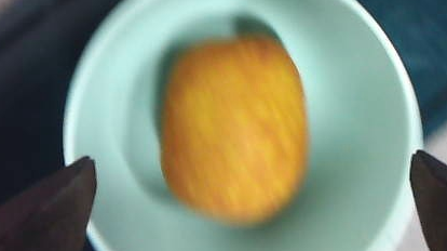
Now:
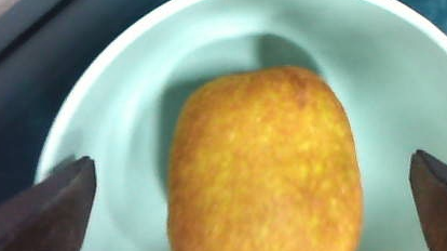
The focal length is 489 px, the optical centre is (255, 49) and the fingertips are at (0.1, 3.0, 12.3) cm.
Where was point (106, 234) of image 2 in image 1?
[111, 161]
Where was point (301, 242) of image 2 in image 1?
[262, 166]
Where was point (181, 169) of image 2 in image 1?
[173, 108]
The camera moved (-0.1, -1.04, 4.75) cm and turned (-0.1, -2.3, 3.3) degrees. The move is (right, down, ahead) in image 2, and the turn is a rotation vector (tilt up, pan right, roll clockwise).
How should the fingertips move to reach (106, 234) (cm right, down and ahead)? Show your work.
Match in image 1: (111, 161)
Lens distortion: small
Without the rotation = (111, 161) rotated by (0.1, 2.3, -3.3) degrees = (139, 166)
Parallax in y = 166 − 234 = -68 px
Pixels from centre = 166 − 49 = 117 px
Depth = (focal length × move down − pixels from centre × move ahead) / parallax = (489 × (-1.04) − 117 × 4.75) / (-68) = (-508.56 − 555.75) / (-68) = -1064.31 / (-68) = 15.7 cm
Right of the camera = (x − centre x) × depth / focal length = (106 − 255) × 15.7 / 489 = -4.8 cm
Down from the camera = (y − centre y) × depth / focal length = (234 − 49) × 15.7 / 489 = 5.9 cm
From the fingertips = (right, down, depth) − fingertips = (-4.8, 5.9, 15.7) − (0.1, 3.0, 12.3) = (-4.9, 2.9, 3.4) cm
Would the fingertips close on that exact spot? no
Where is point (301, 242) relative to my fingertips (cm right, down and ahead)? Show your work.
Match in image 1: (262, 166)
Lens distortion: small
Without the rotation = (262, 166) rotated by (0.1, 2.3, -3.3) degrees = (288, 164)
Parallax in y = 164 − 242 = -78 px
Pixels from centre = 164 − 49 = 115 px
Depth = (focal length × move down − pixels from centre × move ahead) / parallax = (489 × (-1.04) − 115 × 4.75) / (-78) = (-508.56 − 546.25) / (-78) = -1054.81 / (-78) = 13.5 cm
Right of the camera = (x − centre x) × depth / focal length = (301 − 255) × 13.5 / 489 = 1.3 cm
Down from the camera = (y − centre y) × depth / focal length = (242 − 49) × 13.5 / 489 = 5.3 cm
From the fingertips = (right, down, depth) − fingertips = (1.3, 5.3, 13.5) − (0.1, 3.0, 12.3) = (1.2, 2.3, 1.2) cm
Would the fingertips close on that exact spot? no
